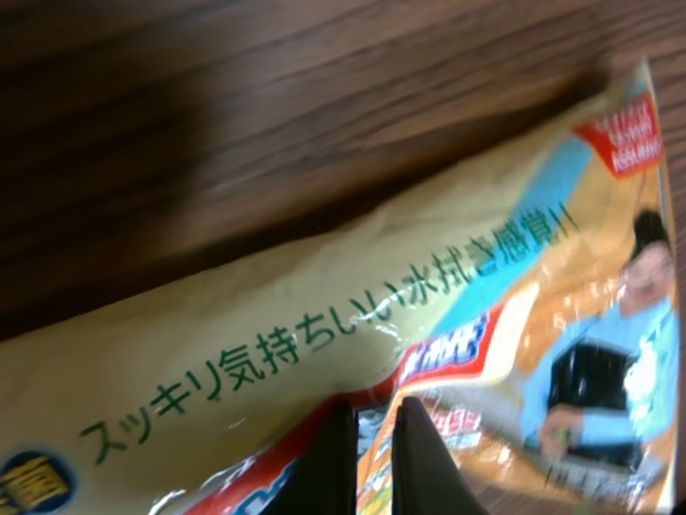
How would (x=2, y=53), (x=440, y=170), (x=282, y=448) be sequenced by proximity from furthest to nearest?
(x=440, y=170), (x=282, y=448), (x=2, y=53)

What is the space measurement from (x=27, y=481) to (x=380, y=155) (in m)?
0.098

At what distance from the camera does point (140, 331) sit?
0.306 ft

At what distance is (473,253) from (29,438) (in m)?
0.098

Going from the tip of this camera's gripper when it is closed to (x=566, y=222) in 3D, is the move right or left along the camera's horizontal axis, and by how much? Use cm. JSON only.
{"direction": "right", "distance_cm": 5.6}

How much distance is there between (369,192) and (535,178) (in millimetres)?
44

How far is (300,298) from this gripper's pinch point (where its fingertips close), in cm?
2.9

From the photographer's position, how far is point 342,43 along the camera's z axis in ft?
0.329

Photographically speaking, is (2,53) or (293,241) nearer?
(2,53)

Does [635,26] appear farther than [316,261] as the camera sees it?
Yes

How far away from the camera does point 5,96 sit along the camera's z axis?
0.080 meters

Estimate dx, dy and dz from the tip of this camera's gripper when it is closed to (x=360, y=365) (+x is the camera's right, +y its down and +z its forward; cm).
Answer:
(0.0, -1.0, 0.7)

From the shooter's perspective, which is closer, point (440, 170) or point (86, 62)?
point (86, 62)

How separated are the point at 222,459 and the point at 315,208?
59 mm

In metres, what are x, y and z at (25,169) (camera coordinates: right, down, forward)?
(-0.057, -0.016, 0.086)

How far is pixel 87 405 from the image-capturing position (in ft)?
0.289

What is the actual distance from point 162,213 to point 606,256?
0.120m

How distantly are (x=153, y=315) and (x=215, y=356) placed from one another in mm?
15

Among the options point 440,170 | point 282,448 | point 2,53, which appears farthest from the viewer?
point 440,170

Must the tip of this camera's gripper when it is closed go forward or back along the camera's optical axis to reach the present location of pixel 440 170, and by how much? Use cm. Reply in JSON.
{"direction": "forward", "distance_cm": 2.9}

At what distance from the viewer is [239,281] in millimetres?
99

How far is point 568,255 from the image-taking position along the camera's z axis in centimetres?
12.4

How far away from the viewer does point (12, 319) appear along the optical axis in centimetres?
9.4

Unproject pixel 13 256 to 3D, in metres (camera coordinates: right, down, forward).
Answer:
(-0.062, 0.000, 0.090)

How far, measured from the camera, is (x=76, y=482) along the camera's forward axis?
8.8 cm

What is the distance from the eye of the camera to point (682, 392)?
0.869 ft

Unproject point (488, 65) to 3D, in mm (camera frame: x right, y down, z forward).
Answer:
(38, -50, 118)
